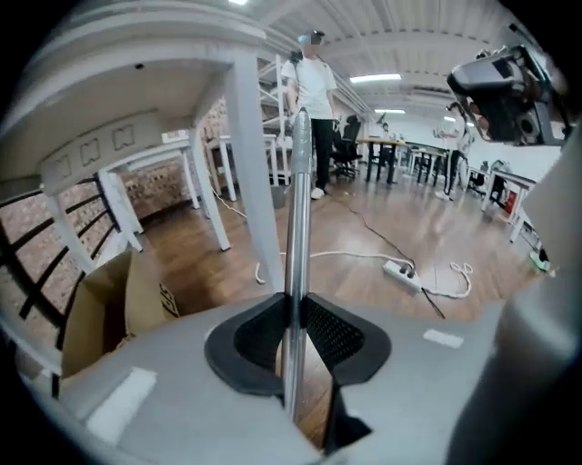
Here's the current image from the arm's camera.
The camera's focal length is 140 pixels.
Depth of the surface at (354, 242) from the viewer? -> 0.804 m.
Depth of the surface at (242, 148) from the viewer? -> 0.230 m.
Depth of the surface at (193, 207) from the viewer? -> 1.540 m.
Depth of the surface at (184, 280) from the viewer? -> 0.597 m.
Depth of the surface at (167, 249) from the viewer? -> 0.823 m.
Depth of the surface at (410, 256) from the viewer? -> 0.638 m.
